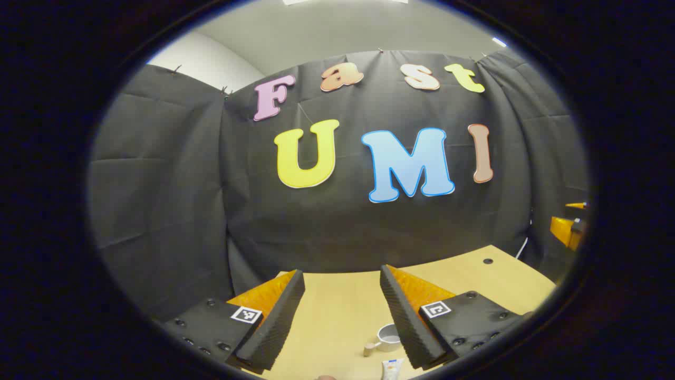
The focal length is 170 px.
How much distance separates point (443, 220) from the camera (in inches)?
25.53

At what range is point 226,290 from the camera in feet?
2.13

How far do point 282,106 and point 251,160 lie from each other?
40.7cm

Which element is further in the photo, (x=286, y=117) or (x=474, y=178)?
(x=286, y=117)

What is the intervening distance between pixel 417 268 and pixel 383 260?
7.00 inches

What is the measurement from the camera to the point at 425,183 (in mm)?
647

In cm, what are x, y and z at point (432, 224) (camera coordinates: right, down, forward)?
(43.1, 16.9, 65.5)

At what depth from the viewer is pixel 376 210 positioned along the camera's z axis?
0.68 m

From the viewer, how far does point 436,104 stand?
631mm

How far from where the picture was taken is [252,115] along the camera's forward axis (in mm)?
846

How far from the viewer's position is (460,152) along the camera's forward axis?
2.033 feet

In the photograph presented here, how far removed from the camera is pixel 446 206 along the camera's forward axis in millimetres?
643

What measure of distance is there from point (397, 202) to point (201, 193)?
98.1 centimetres

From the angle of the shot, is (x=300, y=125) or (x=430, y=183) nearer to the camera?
(x=430, y=183)

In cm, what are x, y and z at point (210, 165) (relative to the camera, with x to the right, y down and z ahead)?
(-72.7, -17.1, 74.5)

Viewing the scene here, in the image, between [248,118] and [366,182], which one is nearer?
[366,182]

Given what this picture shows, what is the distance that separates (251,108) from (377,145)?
2.769 ft
